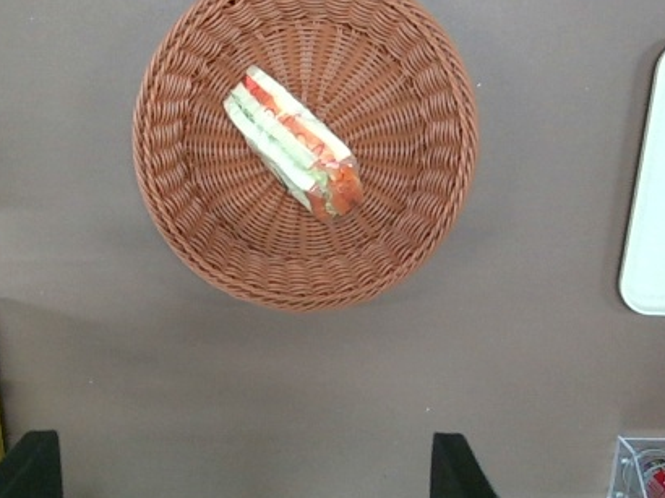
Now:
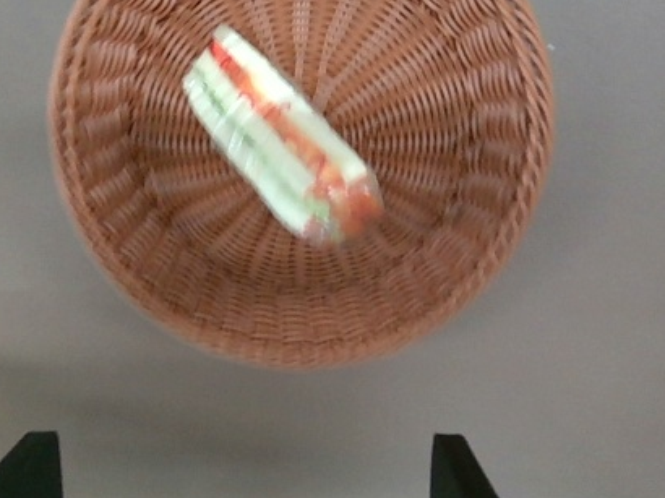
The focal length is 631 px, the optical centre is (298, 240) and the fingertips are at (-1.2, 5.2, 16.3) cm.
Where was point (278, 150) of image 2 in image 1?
[292, 142]
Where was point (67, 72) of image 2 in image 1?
[148, 92]
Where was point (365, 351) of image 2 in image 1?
[350, 296]
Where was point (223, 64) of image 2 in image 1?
[252, 91]
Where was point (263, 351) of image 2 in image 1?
[276, 298]
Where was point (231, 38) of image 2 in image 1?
[259, 73]
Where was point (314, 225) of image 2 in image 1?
[317, 188]
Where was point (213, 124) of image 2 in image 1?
[247, 129]
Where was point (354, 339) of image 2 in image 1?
[342, 292]
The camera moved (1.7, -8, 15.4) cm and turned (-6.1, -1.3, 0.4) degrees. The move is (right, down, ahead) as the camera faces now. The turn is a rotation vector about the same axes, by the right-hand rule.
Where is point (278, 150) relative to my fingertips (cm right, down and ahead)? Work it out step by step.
Same point in image 1: (292, 142)
Lens distortion: small
Without the rotation = (292, 142) rotated by (6.1, 1.3, -0.4) degrees = (305, 72)
Parallax in y = 72 − 150 = -78 px
Pixels from centre = 72 − 240 = -168 px
Depth = (focal length × move down − pixels from centre × move ahead) / parallax = (631 × (-8) − (-168) × 15.4) / (-78) = (-5048 − (-2587.2)) / (-78) = -2460.8 / (-78) = 31.5 cm
Right of the camera = (x − centre x) × depth / focal length = (278 − 298) × 31.5 / 631 = -1.0 cm
Down from the camera = (y − centre y) × depth / focal length = (150 − 240) × 31.5 / 631 = -4.5 cm
Offset = (right, down, depth) − fingertips = (-1.0, -4.5, 31.5) − (-1.2, 5.2, 16.3) = (0.2, -9.7, 15.2) cm
If I closed now, would that point be between the fingertips? no
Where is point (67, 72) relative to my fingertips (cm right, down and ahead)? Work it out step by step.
Same point in image 1: (148, 92)
Lens distortion: small
Without the rotation = (148, 92) rotated by (6.1, 1.3, -0.4) degrees = (157, 21)
Parallax in x = 157 − 67 = 90 px
Pixels from centre = 157 − 298 = -141 px
Depth = (focal length × move right − pixels from centre × move ahead) / parallax = (631 × 1.7 − (-141) × 15.4) / 90 = (1072.7 − (-2171.4)) / 90 = 3244.1 / 90 = 36.0 cm
Right of the camera = (x − centre x) × depth / focal length = (67 − 298) × 36.0 / 631 = -13.2 cm
Down from the camera = (y − centre y) × depth / focal length = (72 − 240) × 36.0 / 631 = -9.6 cm
Offset = (right, down, depth) − fingertips = (-13.2, -9.6, 36.0) − (-1.2, 5.2, 16.3) = (-12.0, -14.8, 19.7) cm
If I closed now, would that point be between the fingertips? no
